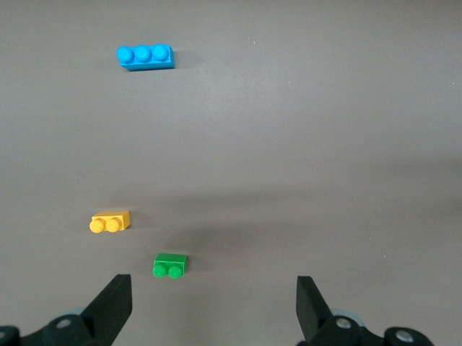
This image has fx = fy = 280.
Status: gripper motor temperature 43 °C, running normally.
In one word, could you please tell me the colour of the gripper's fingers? Black
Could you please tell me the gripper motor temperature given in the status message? The gripper motor temperature is 43 °C.
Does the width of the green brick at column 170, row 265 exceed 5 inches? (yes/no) no
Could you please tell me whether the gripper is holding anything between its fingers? No, it's empty.
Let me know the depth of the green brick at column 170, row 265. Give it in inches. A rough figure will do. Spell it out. twenty-two inches
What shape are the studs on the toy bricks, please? Round, like short cylinders.
